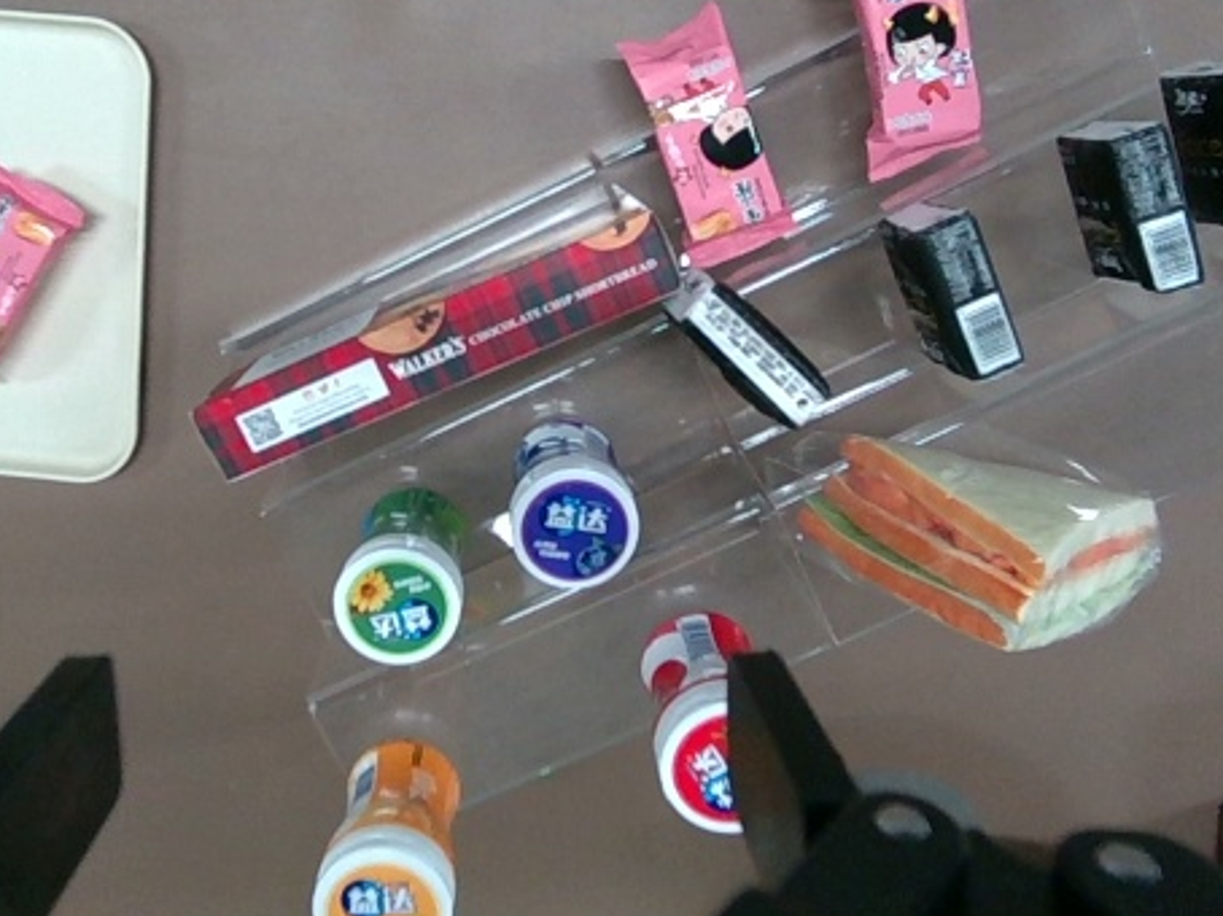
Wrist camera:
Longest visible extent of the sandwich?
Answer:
143 mm
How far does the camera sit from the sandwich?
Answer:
351 mm
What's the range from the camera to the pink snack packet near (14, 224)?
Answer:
559 mm
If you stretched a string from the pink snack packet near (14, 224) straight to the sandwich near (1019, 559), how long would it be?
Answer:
503 mm
